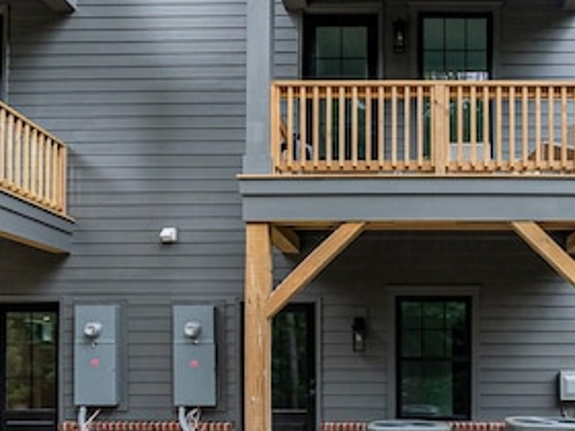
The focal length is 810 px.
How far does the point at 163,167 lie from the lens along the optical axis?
29.6ft

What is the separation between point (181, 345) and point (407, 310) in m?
2.36

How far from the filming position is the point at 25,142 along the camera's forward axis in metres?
8.34

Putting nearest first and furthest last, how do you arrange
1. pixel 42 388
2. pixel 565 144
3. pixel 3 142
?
pixel 565 144 < pixel 3 142 < pixel 42 388

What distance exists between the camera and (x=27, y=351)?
9362 mm

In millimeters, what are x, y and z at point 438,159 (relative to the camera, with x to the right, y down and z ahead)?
(1267, -475, 6707)

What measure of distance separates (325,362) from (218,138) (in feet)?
8.68

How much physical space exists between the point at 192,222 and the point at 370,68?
2.54 meters

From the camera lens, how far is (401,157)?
8842 millimetres

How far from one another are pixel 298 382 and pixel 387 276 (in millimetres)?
1492

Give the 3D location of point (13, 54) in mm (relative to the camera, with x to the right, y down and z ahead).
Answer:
(-2906, -1746, 9402)

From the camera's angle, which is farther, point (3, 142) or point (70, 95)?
point (70, 95)

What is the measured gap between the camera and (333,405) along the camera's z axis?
847cm

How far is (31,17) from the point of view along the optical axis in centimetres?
937

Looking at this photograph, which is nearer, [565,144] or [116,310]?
[565,144]

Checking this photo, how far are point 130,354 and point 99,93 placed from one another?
2817mm

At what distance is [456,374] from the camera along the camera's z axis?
8415 mm

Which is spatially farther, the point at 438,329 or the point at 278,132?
the point at 438,329

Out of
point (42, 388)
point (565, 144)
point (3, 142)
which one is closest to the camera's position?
point (565, 144)

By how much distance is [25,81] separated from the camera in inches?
369

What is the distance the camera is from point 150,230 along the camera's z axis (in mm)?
9003

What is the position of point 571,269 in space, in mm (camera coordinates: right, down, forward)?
(2314, 448, 6352)

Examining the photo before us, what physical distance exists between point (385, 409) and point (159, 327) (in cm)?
253
